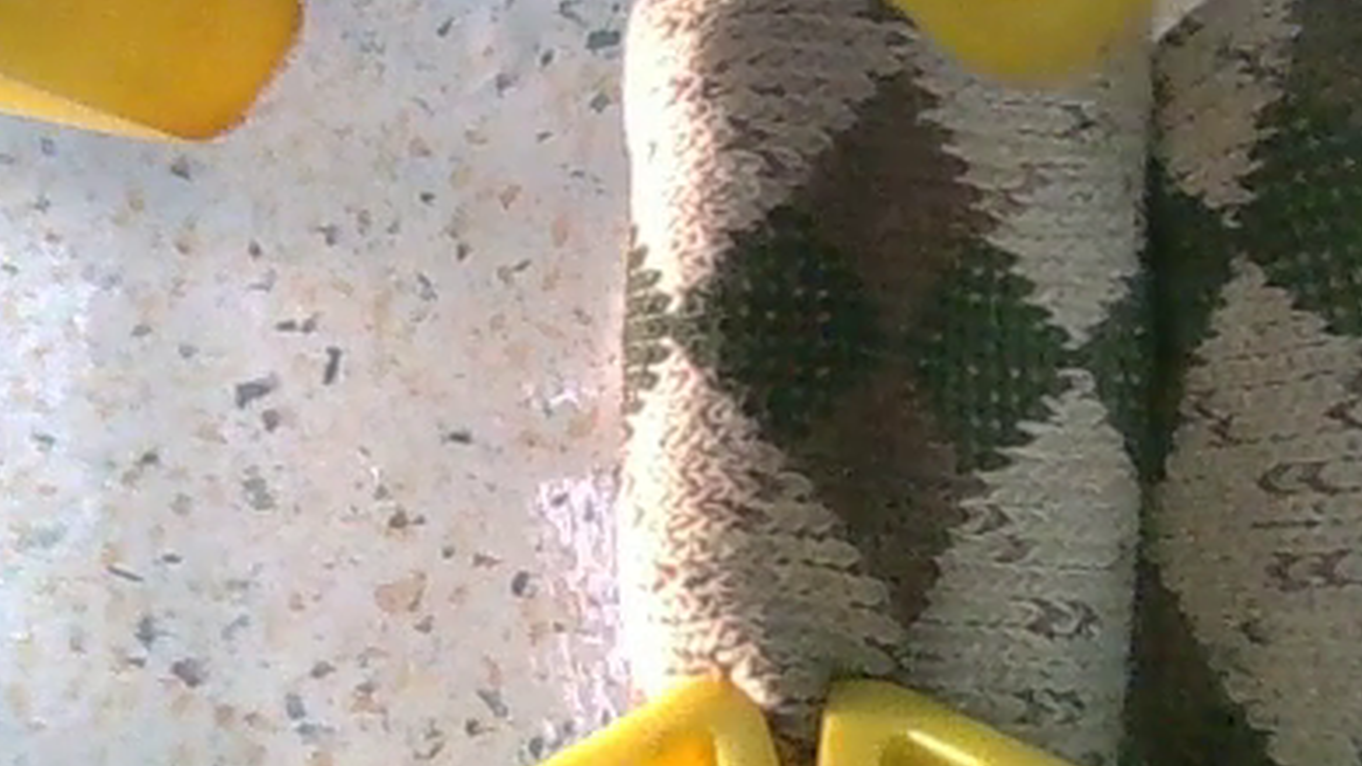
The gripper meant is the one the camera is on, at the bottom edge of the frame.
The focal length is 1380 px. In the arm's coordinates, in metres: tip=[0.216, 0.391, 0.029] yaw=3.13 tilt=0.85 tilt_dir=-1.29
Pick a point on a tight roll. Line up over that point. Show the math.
Tight roll: at (877, 344)
Spot straight below the gripper: (897, 759)
Gap right in the picture ~ 0.008 m
Gap up in the picture ~ 0.025 m
Picture right, in the arm's axes = (cos(yaw), sin(yaw)) = (cos(3.13), sin(3.13)) = (-1.000, 0.012)
Picture up, in the arm's axes = (-sin(yaw), cos(yaw)) = (-0.012, -1.000)
Move = gap right * picture right + gap up * picture up = 0.008 * (-1.000, 0.012) + 0.025 * (-0.012, -1.000) = (-0.008, -0.025) m
Goal = tip + move = (0.216, 0.391) + (-0.008, -0.025) = (0.208, 0.366) m
Length of the move = sqrt((-0.008)**2 + (-0.025)**2) = 0.026 m
Lined up to begin with (within 0.02 m)? 0.026 >= 0.02, so no
